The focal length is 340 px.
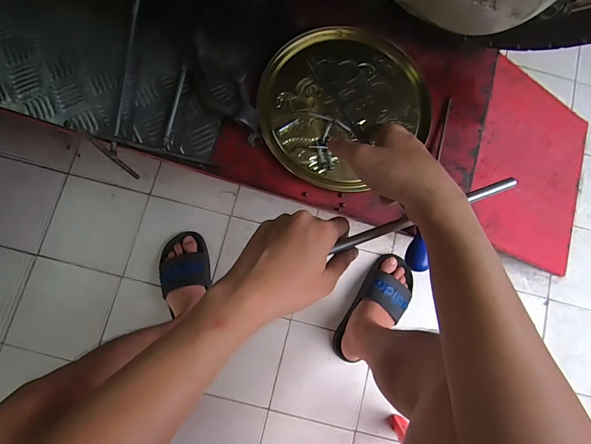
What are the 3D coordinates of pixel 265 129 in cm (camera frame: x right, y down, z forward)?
(-4.5, -13.8, 50.9)

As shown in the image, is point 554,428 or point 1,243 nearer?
point 554,428

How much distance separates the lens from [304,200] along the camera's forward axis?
50.0 centimetres

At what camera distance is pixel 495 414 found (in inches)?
8.83

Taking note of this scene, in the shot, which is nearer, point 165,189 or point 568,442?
point 568,442

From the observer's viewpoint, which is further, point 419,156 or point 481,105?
point 481,105

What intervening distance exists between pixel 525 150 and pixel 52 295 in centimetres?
113.8

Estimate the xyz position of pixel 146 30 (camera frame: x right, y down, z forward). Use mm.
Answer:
(-233, -300, 532)

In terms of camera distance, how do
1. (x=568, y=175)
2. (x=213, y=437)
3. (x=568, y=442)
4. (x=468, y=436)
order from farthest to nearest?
(x=568, y=175) > (x=213, y=437) > (x=468, y=436) > (x=568, y=442)

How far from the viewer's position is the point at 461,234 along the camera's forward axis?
240mm

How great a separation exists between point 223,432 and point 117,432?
0.633 meters

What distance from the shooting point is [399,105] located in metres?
0.528

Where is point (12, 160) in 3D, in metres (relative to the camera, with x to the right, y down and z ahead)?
(-0.671, -0.146, 0.805)

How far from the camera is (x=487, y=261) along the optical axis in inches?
9.37

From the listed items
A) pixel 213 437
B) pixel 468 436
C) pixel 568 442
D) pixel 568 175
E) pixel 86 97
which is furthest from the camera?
pixel 568 175

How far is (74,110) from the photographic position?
502 mm

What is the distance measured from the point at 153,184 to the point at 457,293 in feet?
2.448

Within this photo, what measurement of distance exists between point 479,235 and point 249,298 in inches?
6.87

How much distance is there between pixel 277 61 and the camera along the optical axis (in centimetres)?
53.0

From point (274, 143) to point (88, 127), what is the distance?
0.276m

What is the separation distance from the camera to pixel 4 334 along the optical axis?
750mm

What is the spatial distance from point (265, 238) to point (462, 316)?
0.549 feet

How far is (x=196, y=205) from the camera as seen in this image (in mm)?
827
